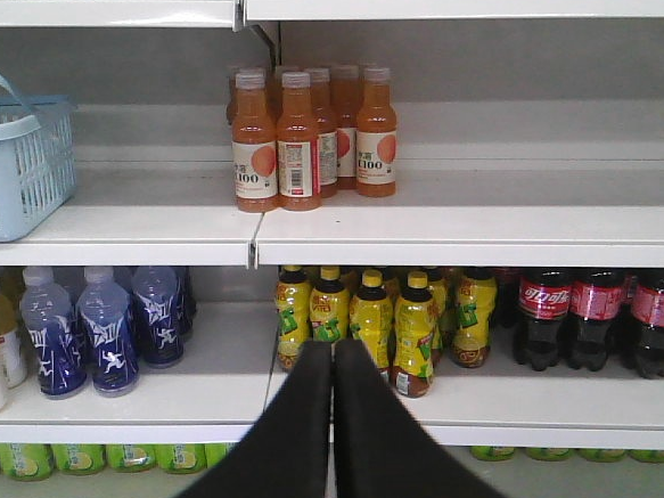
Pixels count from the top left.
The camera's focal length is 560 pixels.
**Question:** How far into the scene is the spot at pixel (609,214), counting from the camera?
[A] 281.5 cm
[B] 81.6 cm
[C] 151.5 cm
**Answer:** [B]

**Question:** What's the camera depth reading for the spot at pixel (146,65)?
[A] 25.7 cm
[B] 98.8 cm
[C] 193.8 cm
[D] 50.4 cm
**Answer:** [B]

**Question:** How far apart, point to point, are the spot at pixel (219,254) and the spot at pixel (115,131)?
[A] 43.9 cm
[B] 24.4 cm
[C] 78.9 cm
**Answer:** [A]

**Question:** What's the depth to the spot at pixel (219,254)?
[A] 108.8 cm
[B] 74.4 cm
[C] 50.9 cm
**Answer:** [B]

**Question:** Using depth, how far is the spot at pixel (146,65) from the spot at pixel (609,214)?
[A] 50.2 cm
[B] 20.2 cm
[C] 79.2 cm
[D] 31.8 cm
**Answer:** [C]

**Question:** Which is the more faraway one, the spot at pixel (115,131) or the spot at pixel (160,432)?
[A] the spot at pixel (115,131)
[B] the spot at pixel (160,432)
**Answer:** [A]

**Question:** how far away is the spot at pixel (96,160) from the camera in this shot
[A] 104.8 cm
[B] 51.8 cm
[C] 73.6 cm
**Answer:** [A]

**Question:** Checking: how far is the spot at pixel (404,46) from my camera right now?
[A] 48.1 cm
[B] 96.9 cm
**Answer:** [B]

